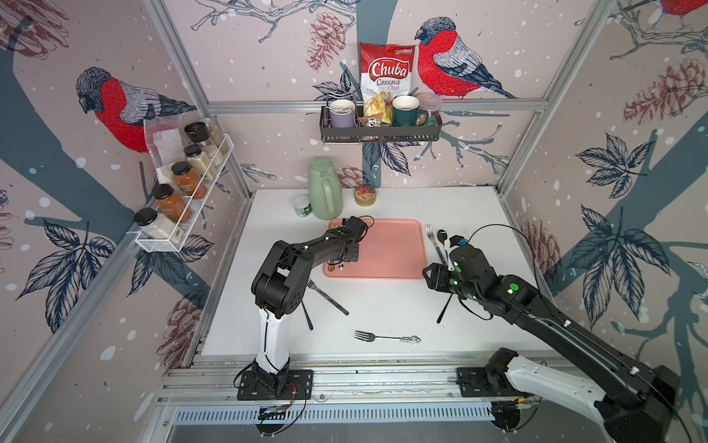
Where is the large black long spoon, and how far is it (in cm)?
(439, 319), 86.3 cm
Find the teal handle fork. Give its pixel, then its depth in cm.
(428, 228), 108.0 cm
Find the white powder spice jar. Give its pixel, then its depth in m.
(155, 225), 0.610 m
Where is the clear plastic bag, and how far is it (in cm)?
(165, 135), 70.8 cm
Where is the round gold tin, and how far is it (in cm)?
(364, 195), 117.2 cm
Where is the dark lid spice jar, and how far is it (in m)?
(197, 131), 0.797 m
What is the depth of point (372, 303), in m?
0.896
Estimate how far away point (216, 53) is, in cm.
82.1
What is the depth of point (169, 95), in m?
0.783
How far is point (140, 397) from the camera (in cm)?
67.6
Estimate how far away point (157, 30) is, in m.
0.750
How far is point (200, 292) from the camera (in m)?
0.926
